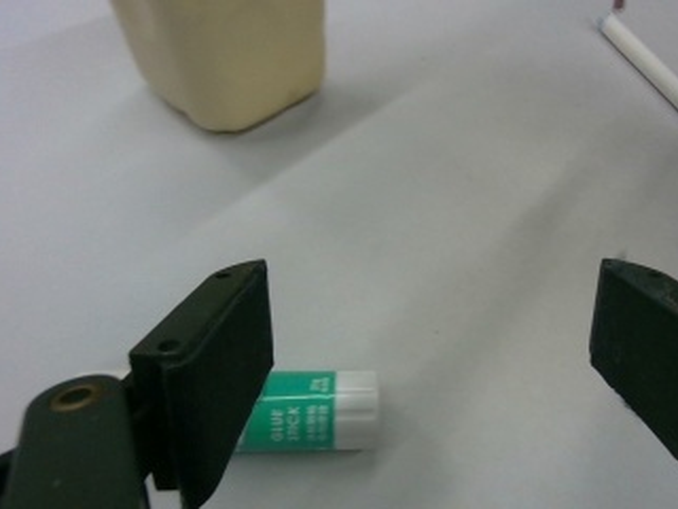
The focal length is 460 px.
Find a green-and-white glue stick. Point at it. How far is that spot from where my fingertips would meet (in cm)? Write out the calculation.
Where the fingertips would meet: at (435, 285), depth ≈ 11.4 cm
Green-and-white glue stick: at (316, 406), depth ≈ 14.4 cm
Forward = object depth - fingertip depth = 14.4 - 11.4 = 3.0 cm
Right of the fingertips ≈ -3.4 cm
Down from the fingertips ≈ 4.0 cm
Total distance = √(forward² + right² + down²) = √(3.0² + (-3.4)² + 4.0²) = 6.0 cm
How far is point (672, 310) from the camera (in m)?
0.08
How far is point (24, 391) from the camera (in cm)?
16.1
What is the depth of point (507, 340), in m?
0.19
